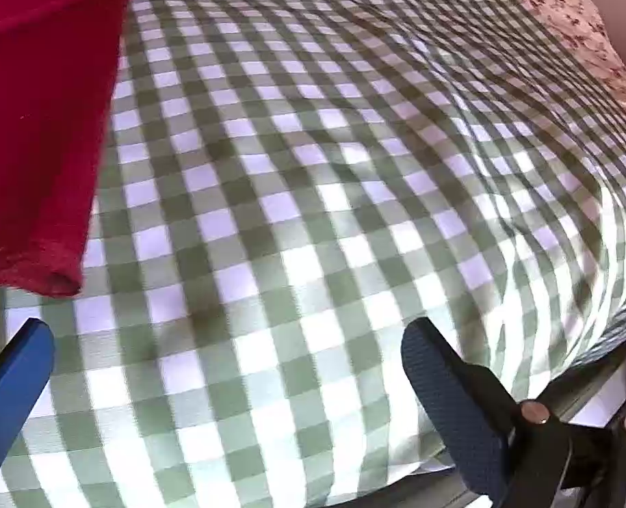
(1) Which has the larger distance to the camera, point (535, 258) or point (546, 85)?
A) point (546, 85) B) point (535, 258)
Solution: A
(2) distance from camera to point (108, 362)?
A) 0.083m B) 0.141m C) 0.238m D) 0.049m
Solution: B
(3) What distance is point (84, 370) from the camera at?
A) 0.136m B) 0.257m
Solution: A
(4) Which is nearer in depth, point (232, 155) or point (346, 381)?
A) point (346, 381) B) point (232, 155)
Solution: A
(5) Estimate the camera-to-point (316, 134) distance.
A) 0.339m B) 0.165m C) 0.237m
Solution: C
